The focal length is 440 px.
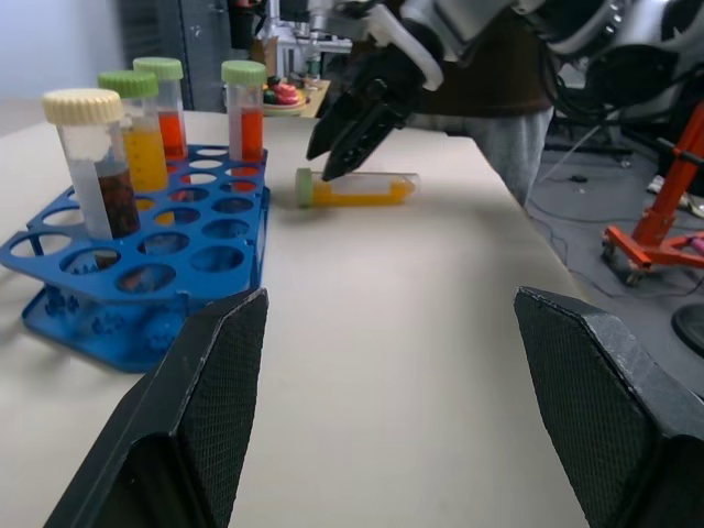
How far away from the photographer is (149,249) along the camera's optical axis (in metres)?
0.25

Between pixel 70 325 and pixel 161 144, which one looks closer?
pixel 70 325

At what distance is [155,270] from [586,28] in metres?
0.36

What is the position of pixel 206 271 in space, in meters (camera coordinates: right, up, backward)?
(-0.079, -0.003, -0.235)

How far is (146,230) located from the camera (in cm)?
25.2

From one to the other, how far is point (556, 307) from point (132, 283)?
20.4cm

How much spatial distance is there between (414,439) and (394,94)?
0.876 feet

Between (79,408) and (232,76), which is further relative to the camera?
(232,76)

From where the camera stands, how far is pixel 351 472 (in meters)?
0.18

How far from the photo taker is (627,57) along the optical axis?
33.7 cm

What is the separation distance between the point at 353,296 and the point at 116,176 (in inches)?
6.07

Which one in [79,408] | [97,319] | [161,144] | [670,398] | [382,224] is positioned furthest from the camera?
[382,224]

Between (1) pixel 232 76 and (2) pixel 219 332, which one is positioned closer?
(2) pixel 219 332

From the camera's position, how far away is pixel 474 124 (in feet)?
2.69

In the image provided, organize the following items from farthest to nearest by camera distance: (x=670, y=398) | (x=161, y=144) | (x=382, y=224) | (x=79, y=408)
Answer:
(x=382, y=224) > (x=161, y=144) > (x=79, y=408) > (x=670, y=398)

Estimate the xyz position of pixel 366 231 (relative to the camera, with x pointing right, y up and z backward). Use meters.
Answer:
(0.012, 0.029, -0.369)

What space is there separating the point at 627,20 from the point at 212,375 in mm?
411

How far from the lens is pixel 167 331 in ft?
0.78

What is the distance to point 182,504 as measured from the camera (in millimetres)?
61

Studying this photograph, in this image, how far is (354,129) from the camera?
0.36 m

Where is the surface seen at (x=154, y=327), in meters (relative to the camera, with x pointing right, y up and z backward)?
(-0.109, -0.034, -0.239)

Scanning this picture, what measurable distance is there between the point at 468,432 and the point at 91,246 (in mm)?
214

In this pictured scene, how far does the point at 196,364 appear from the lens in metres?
0.07
